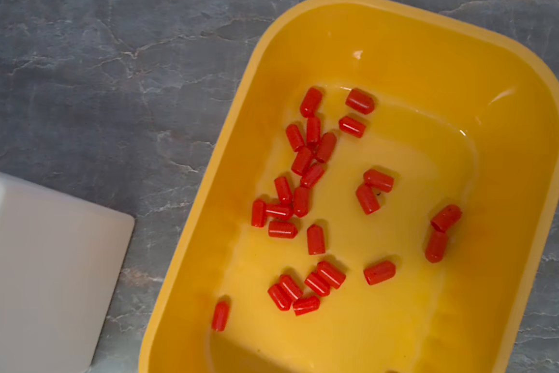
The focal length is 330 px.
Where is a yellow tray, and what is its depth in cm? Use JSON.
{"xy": [471, 126], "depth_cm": 21.2}
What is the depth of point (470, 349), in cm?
17.4
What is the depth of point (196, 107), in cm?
24.8
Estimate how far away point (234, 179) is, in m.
0.198
